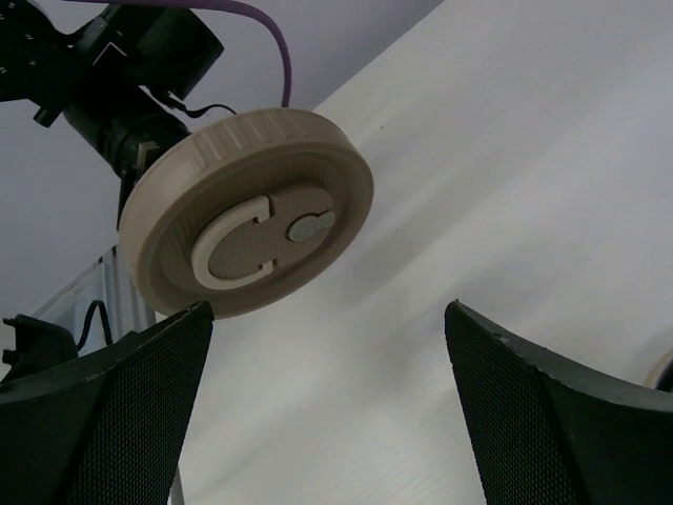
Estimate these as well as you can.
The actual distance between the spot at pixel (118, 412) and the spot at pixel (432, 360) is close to 27.0 cm.
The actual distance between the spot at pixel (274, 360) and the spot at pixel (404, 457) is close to 15.4 cm.
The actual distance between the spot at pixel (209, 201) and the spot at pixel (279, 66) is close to 50.9 cm.
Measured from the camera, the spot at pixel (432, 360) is 32.1 cm away.
